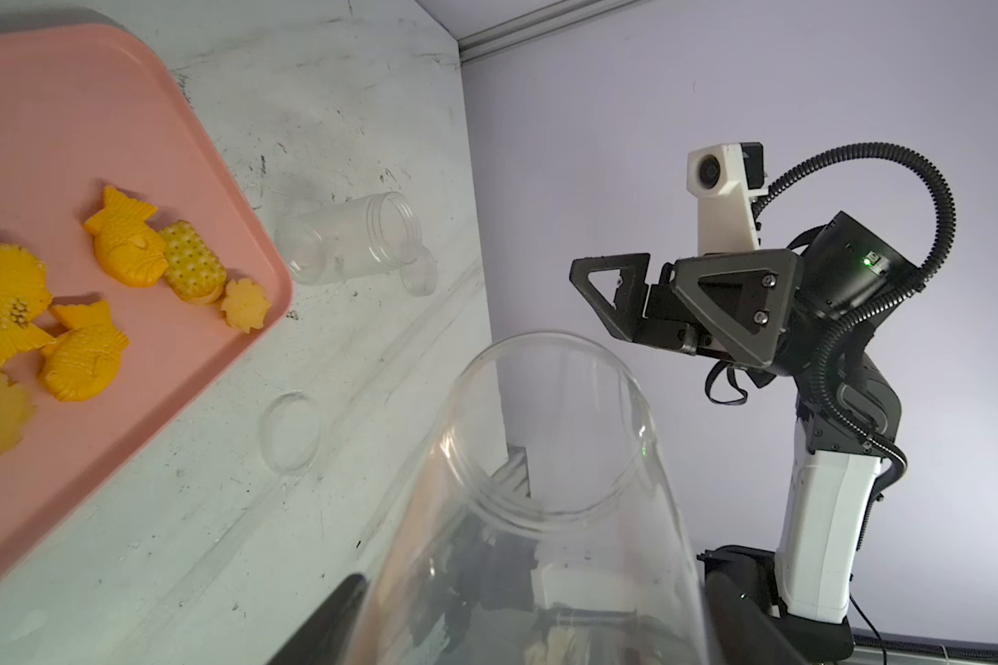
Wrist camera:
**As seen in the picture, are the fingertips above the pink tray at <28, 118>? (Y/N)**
N

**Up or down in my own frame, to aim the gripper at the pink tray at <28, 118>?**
up

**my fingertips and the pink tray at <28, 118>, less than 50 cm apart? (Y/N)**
Y

